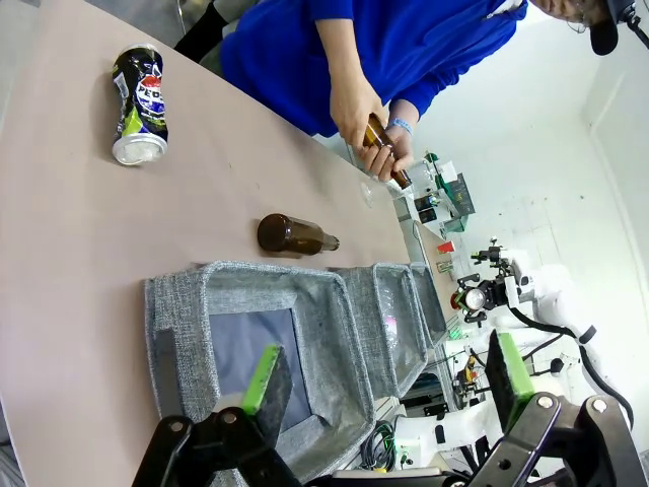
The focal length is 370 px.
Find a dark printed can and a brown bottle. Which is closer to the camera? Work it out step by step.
Dark printed can: at (140, 137), depth ≈ 30.0 cm
Brown bottle: at (280, 232), depth ≈ 49.2 cm
Compare the depths: 30.0 < 49.2
Closer: dark printed can
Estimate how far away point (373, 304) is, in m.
0.552
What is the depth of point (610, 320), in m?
2.682
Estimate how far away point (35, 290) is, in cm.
22.0
